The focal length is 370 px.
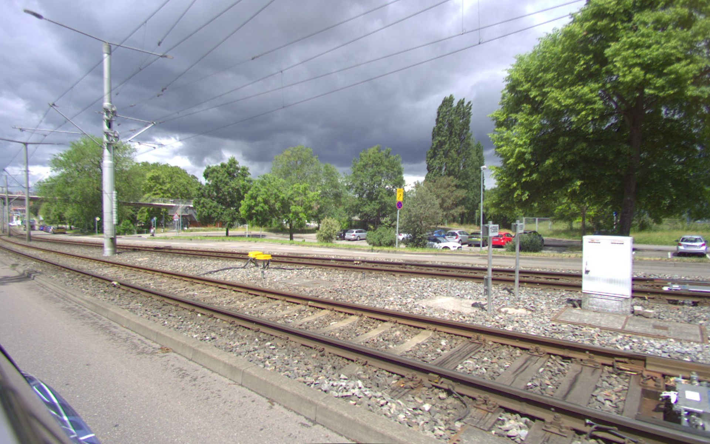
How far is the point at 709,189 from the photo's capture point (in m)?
16.0

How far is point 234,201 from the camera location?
55191 millimetres

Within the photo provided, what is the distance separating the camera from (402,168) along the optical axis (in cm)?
5372

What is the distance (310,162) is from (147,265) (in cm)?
5383

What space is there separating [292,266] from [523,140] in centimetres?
1011

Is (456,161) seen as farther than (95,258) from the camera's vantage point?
Yes

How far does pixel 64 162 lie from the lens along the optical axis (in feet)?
220

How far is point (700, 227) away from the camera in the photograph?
37176mm

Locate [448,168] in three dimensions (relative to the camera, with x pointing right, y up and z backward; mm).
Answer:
(15818, 8154, -59249)

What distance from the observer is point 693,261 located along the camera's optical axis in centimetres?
2474

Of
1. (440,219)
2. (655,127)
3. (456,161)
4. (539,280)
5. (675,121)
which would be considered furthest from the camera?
(456,161)

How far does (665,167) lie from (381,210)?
3897 centimetres

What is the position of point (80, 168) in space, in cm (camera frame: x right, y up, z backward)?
(-4731, 884, -6499)

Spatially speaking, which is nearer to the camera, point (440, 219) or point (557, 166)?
point (557, 166)

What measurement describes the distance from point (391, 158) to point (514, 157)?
39.9 m

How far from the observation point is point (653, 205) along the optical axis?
54.7ft

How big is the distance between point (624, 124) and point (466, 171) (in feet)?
164

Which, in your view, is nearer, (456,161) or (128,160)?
(456,161)

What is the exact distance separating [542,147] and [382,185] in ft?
133

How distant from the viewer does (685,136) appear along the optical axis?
1477 centimetres

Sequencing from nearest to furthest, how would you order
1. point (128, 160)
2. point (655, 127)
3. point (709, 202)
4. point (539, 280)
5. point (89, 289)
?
point (539, 280)
point (89, 289)
point (655, 127)
point (709, 202)
point (128, 160)

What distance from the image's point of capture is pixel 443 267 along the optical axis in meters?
10.6

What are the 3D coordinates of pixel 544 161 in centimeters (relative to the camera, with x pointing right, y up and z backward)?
(797, 236, -1509)
